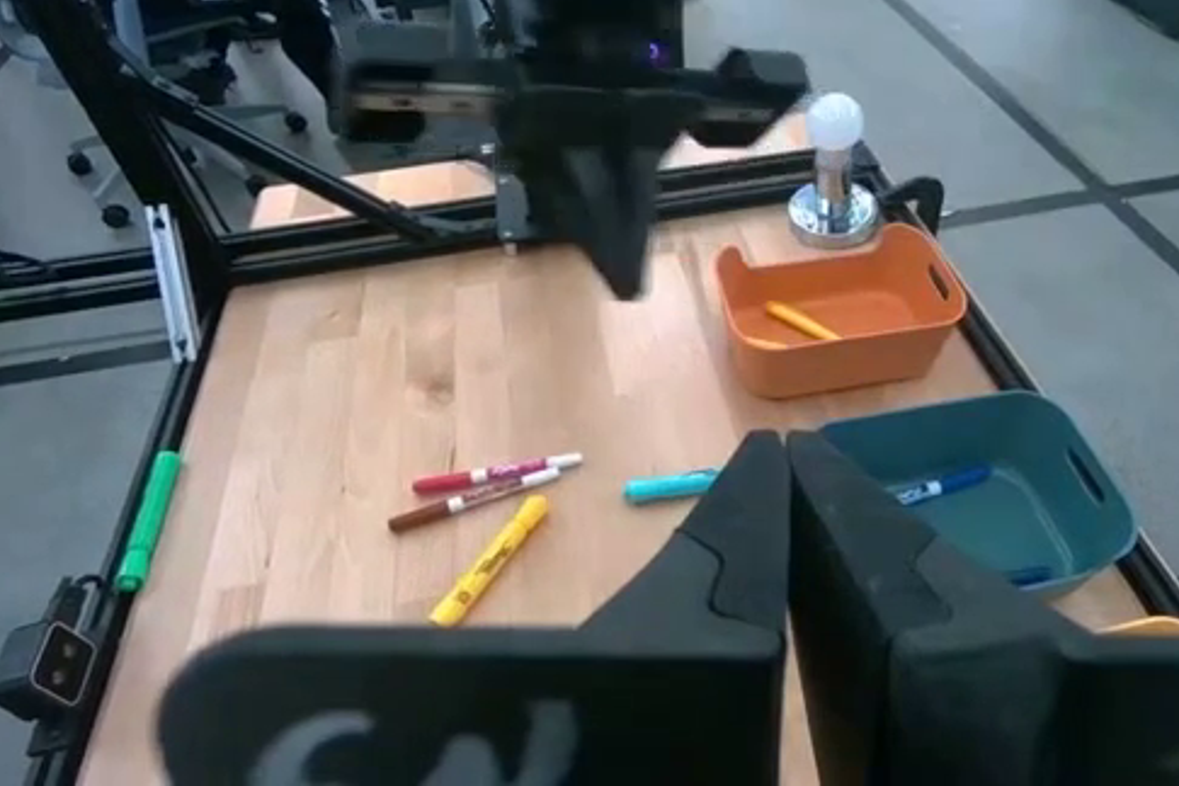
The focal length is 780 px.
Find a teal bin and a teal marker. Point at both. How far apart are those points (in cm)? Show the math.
Teal bin: pixel (1044, 517), depth ≈ 58.2 cm
Teal marker: pixel (166, 462), depth ≈ 63.6 cm
Offset across the image ≈ 69.7 cm
Depth offset = 63.6 − 58.2 = 5.4 cm
Distance = √(offset across the image² + depth offset²) = √(69.7² + 5.4²) = 69.9 cm
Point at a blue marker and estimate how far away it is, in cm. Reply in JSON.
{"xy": [959, 481], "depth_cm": 60.8}
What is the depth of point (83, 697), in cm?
49.4
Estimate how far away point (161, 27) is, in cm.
193.2
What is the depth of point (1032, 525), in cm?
58.4
